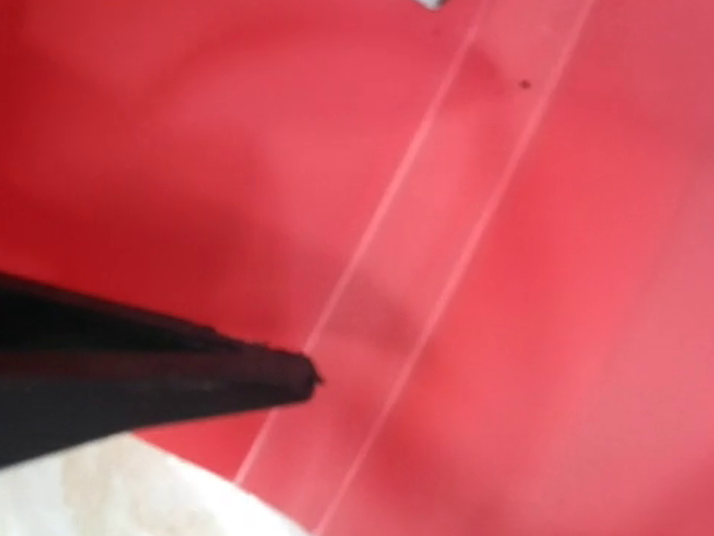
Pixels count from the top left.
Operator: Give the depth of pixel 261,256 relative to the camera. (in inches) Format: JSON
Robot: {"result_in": 6.0}
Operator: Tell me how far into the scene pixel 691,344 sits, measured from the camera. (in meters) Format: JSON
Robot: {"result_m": 0.128}
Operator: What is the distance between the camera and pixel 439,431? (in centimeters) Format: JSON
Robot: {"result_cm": 14.3}
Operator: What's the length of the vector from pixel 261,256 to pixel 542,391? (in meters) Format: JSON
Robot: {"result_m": 0.062}
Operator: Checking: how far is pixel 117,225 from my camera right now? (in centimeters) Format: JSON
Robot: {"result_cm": 14.6}
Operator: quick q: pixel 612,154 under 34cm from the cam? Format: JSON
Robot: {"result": true}
